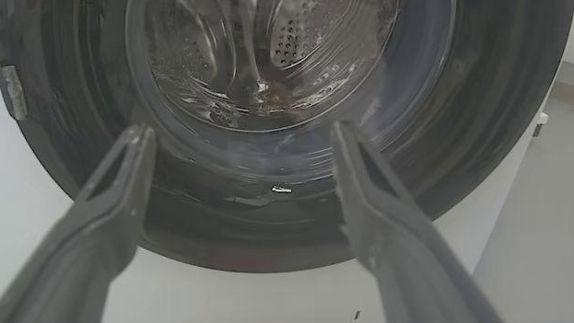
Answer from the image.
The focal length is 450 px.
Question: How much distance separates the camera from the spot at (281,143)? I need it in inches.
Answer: 20.4 inches

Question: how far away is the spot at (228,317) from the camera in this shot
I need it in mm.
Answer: 609 millimetres

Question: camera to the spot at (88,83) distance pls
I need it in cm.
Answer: 37.4 centimetres

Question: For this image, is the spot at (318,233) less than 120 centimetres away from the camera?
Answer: yes

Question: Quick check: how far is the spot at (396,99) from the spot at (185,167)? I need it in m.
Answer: 0.233 metres

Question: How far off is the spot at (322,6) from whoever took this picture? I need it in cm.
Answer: 46.2 centimetres

